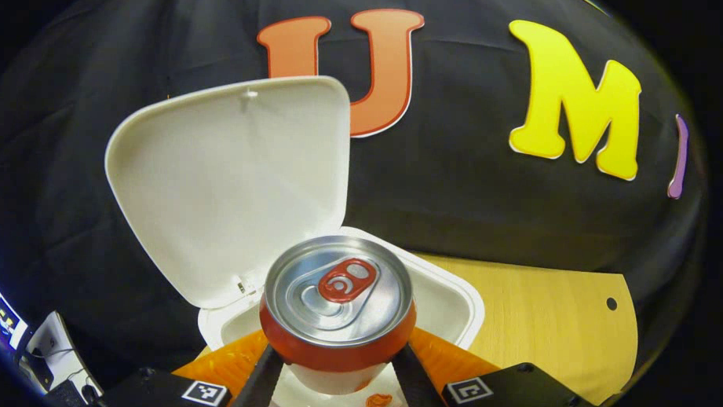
Does the point at 236,156 sit beyond the 6.1 centimetres mark from the camera?
Answer: Yes
Does the point at 333,125 sit beyond the 30 centimetres mark from the camera?
Answer: No
Does the point at 241,108 sit beyond the 20 centimetres mark from the camera?
Answer: No
Does the point at 460,312 sit beyond the 34 centimetres mark from the camera?
Answer: No
